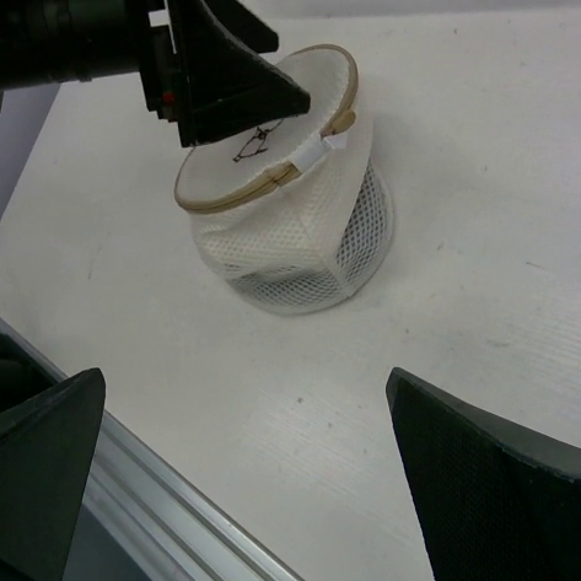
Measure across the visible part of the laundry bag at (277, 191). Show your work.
Real span: about 13.4 cm
Edge pixels: (191, 221), (372, 159)
Span in the image = sqrt((372 - 191)^2 + (221 - 159)^2) = 191 px
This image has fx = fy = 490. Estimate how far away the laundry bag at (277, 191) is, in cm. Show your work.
Distance from the camera = focal length * real span / span in the image = 490 * 13.4 / 191 = 34.4 cm
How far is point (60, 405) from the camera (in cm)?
11.3
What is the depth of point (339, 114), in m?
0.297
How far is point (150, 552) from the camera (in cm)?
43.1
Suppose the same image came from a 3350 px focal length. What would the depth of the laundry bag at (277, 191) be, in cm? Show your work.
Distance from the camera = focal length * real span / span in the image = 3350 * 13.4 / 191 = 235.0 cm
